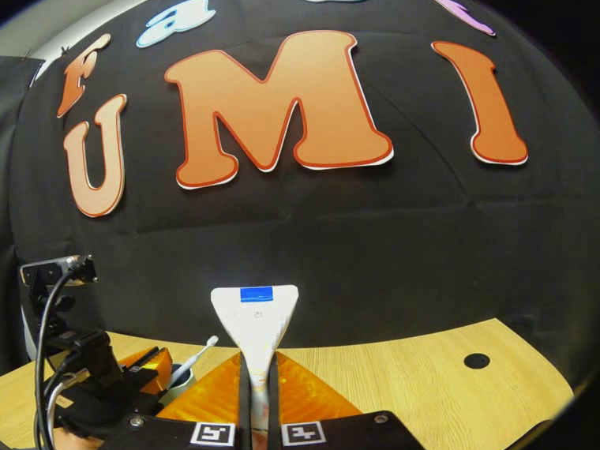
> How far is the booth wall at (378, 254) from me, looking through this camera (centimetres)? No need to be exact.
39 centimetres
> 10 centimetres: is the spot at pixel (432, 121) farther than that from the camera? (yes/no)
yes
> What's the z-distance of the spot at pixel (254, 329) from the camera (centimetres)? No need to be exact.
13 centimetres
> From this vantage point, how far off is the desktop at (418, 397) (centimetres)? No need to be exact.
26 centimetres
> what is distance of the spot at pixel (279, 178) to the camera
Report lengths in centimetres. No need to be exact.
39 centimetres
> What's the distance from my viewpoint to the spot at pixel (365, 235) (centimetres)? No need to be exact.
39 centimetres
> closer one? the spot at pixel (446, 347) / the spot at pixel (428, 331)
the spot at pixel (446, 347)
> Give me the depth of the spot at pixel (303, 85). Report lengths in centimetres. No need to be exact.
35 centimetres
